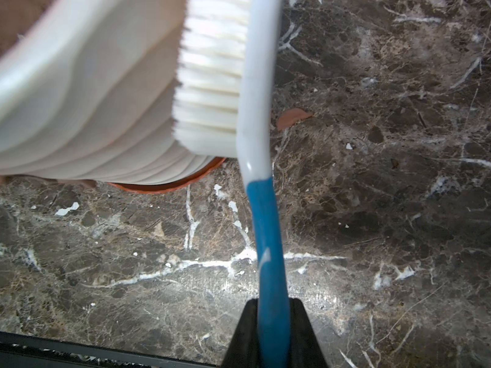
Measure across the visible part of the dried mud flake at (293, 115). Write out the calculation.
Physical span ≈ 3.4 cm
Opposite edges: (276, 124), (304, 110)
Span in pixels = √((304 - 276)² + (124 - 110)²) = 31 px
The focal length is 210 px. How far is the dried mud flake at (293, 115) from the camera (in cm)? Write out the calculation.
Distance from the camera = focal length × physical span / span in pixels = 210 × 3.4 / 31 = 23.0 cm
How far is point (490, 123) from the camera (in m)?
0.213
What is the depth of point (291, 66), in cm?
23.0
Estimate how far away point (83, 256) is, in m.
0.235
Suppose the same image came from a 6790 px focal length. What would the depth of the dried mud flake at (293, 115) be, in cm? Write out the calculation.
Distance from the camera = focal length × physical span / span in pixels = 6790 × 3.4 / 31 = 744.7 cm
